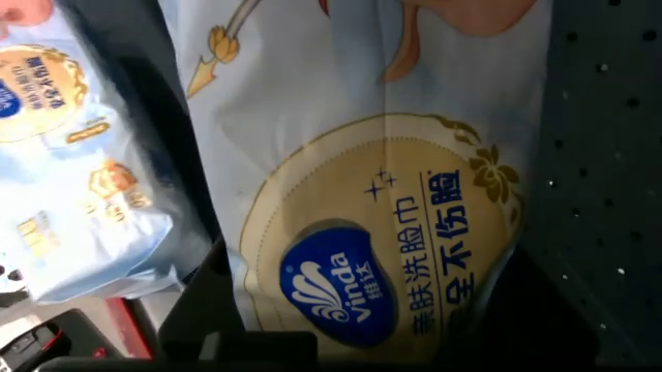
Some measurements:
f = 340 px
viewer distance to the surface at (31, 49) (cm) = 21
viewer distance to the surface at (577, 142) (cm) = 21
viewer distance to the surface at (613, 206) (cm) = 21
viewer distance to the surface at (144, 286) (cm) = 23
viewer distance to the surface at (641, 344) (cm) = 23
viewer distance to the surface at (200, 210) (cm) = 27
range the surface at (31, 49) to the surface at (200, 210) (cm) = 15
